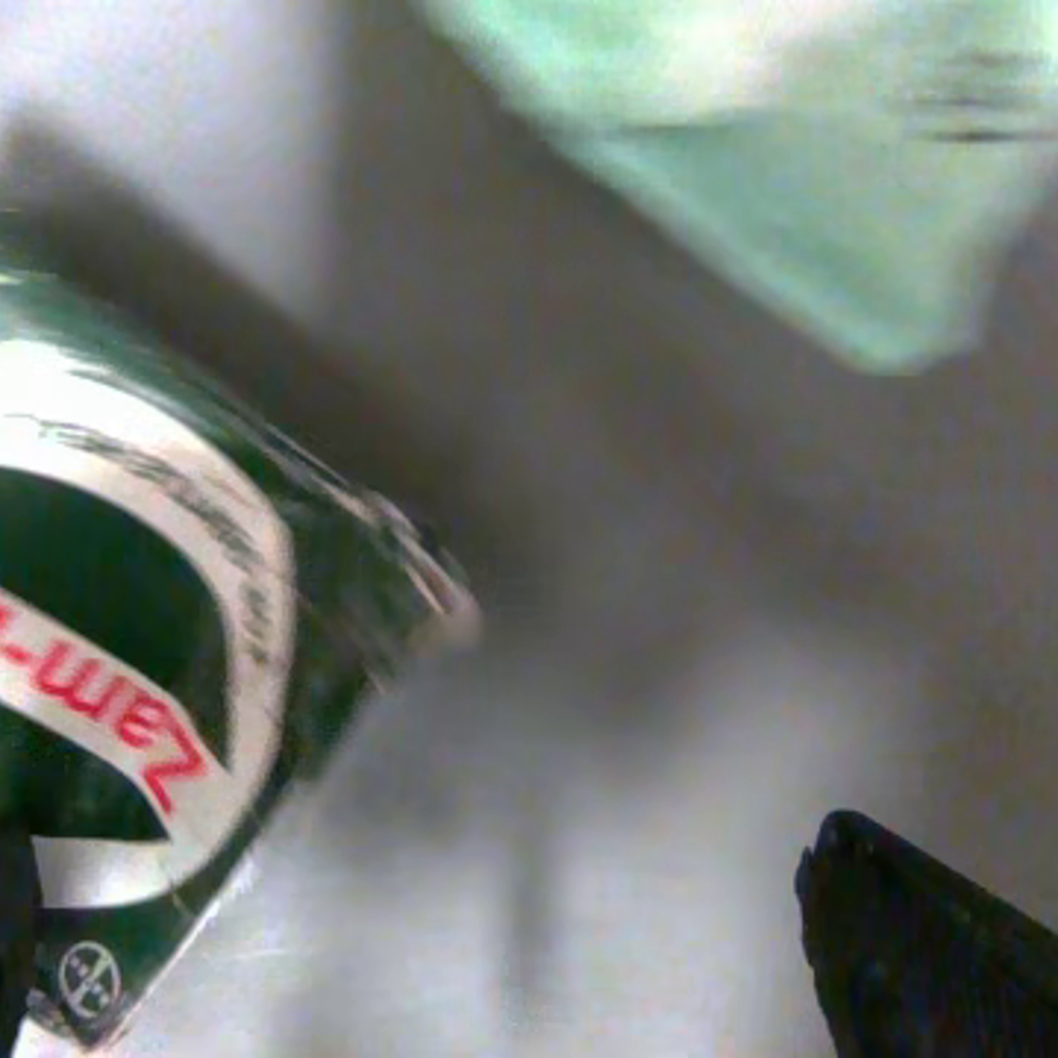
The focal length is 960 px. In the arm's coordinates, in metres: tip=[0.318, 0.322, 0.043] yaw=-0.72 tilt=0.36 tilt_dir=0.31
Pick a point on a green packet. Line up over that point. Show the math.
Green packet: at (4, 589)
Going straight down, the gripper lands at: (365, 766)
Error right in the picture ≈ -0.037 m
Error up in the picture ≈ 0.029 m
Picture right, in the arm's axes = (cos(yaw), sin(yaw)) = (cos(-0.72), sin(-0.72)) = (0.752, -0.659)
Picture up, in the arm's axes = (-sin(yaw), cos(yaw)) = (0.659, 0.752)
Move = error right * picture right + error up * picture up = -0.037 * (0.752, -0.659) + 0.029 * (0.659, 0.752) = (-0.009, 0.046) m
Target = tip + move = (0.318, 0.322) + (-0.009, 0.046) = (0.309, 0.368) m
Length of the move = sqrt((-0.009)^2 + 0.046^2) = 0.047 m
Lined up before moving (within 0.02 m)? 0.047 >= 0.02, so no
